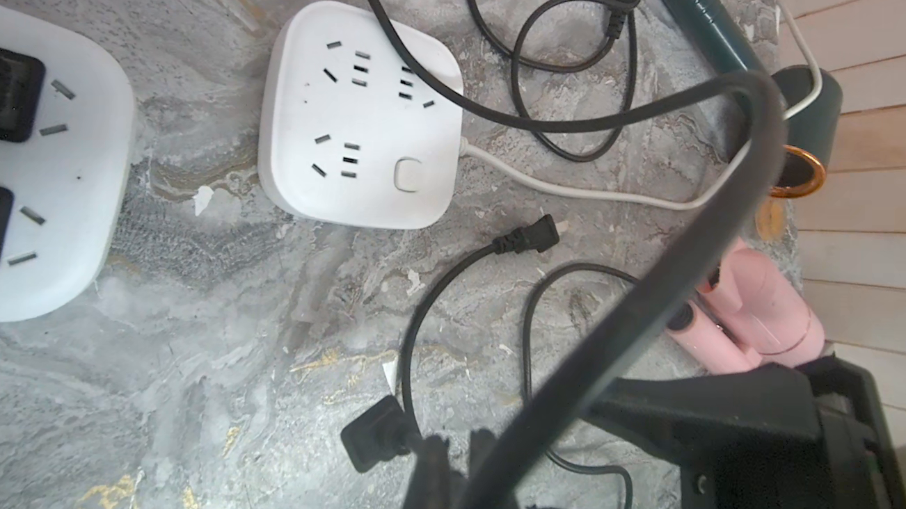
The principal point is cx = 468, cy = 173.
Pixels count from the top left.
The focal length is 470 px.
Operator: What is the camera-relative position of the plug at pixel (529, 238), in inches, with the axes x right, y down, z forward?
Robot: (1.7, 1.2, 11.5)
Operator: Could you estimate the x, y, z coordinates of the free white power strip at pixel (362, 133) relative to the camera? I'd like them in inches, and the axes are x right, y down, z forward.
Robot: (-1.8, -0.9, 8.7)
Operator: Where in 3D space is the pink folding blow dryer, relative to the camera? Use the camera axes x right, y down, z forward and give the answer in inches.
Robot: (10.5, 4.2, 15.7)
